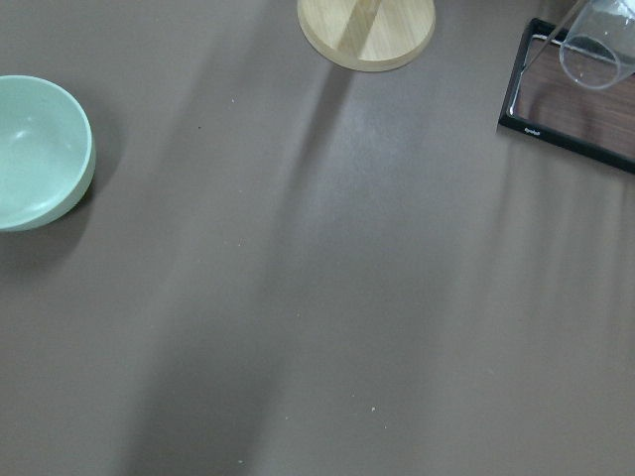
**Distance to the surface at 499,208 exceeds distance to the surface at 161,375 by how much? Tell me briefly.**
That's about 7.0 cm.

**The surface at 182,305 and the surface at 390,99: which one is nearer to the camera? Tell me briefly.**
The nearer one is the surface at 182,305.

**Distance of the surface at 571,285 relative to the surface at 390,99? Tell me briefly.**
approx 25.4 cm

**How far away does the surface at 362,216 sit from the point where this was shot? Tell me briefly.**
It's roughly 43.7 cm from the lens.

**How far does the camera sit from the surface at 571,285? Tell me briefly.**
I'd estimate 43.5 cm.

**From this vantage point, how far off is the surface at 31,113? Tell me briefly.**
41.5 cm, roughly.

